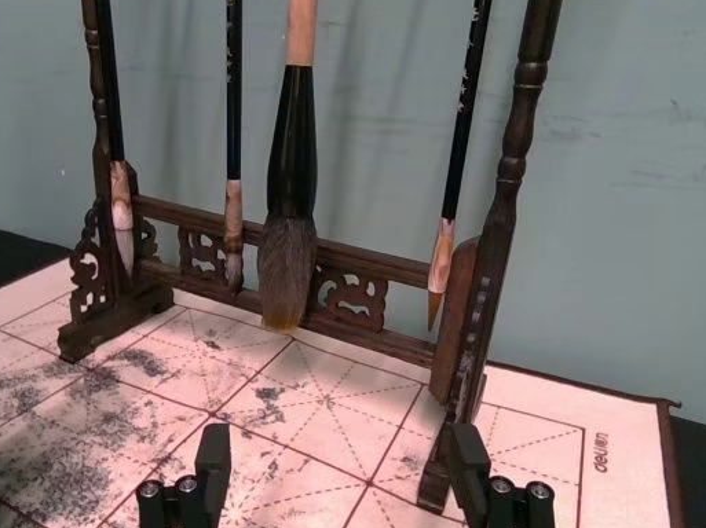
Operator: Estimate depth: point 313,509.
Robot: roughly 0.261 meters
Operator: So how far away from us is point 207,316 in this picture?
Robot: roughly 0.417 meters
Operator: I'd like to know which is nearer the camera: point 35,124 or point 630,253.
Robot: point 630,253
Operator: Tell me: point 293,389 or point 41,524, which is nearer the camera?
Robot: point 41,524
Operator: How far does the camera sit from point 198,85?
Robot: roughly 0.415 meters
